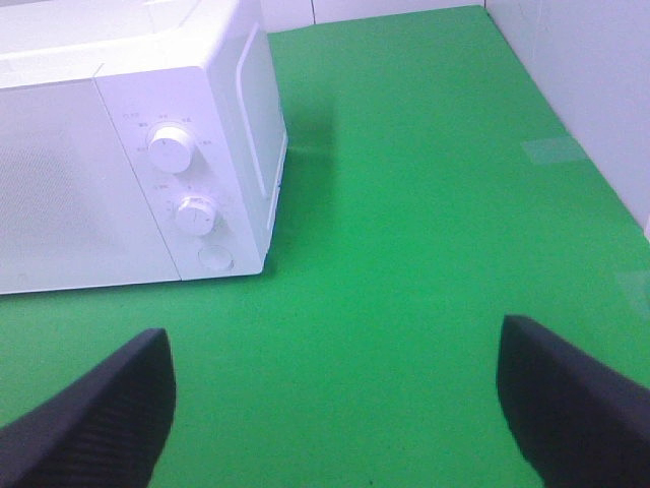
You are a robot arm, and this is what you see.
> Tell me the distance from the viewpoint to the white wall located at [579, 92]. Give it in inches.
26.7 in
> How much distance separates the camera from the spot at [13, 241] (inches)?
20.7 in
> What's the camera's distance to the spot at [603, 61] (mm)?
611 mm
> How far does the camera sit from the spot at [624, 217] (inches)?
23.8 in
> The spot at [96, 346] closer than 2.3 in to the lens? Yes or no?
no
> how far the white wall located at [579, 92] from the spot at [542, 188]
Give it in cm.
14.2 cm
